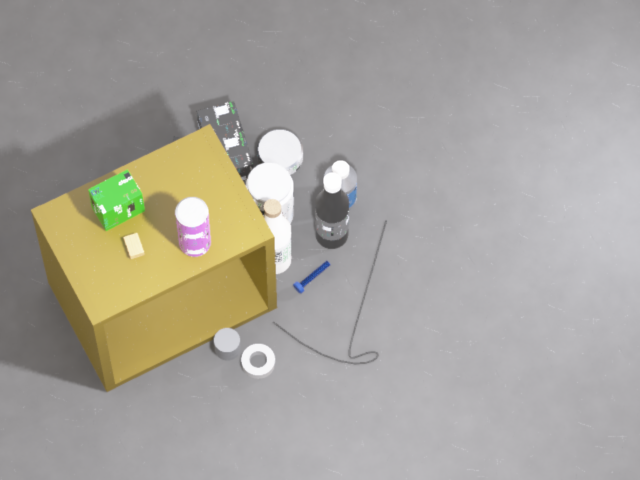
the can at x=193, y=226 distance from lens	4.40 meters
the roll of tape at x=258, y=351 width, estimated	0.06 meters
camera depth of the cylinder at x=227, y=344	4.76 meters
